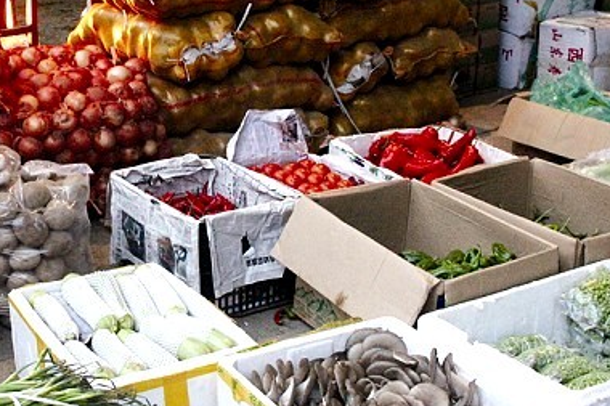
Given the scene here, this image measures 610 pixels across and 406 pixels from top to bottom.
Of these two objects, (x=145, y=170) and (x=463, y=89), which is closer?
(x=145, y=170)

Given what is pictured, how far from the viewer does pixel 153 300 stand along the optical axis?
351 centimetres

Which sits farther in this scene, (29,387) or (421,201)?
(421,201)

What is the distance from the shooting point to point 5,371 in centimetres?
370

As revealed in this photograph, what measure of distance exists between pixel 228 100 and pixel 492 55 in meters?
2.91

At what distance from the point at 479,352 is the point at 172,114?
8.20 feet

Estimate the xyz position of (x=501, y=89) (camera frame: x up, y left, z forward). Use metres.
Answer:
(0.83, -1.42, 7.61)

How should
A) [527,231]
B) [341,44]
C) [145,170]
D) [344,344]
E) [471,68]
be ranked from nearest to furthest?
1. [344,344]
2. [527,231]
3. [145,170]
4. [341,44]
5. [471,68]

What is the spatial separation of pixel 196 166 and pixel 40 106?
791 millimetres

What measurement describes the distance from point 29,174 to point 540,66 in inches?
171

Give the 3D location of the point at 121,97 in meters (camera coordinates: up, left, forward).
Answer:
(0.51, 0.89, 4.83)

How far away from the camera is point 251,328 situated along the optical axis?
13.6 ft

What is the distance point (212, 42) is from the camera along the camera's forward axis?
500 centimetres

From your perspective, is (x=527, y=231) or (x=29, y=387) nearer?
(x=29, y=387)

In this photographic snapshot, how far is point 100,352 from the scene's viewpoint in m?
3.18

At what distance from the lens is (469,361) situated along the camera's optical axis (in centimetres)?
302

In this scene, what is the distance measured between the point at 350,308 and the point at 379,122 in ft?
7.75

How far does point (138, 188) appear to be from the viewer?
176 inches

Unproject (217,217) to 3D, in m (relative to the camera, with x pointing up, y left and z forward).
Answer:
(-0.06, 0.34, 3.95)

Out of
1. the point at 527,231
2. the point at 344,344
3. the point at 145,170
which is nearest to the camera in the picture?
the point at 344,344

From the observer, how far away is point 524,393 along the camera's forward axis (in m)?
2.89

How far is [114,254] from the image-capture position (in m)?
4.53

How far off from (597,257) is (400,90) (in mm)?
2350
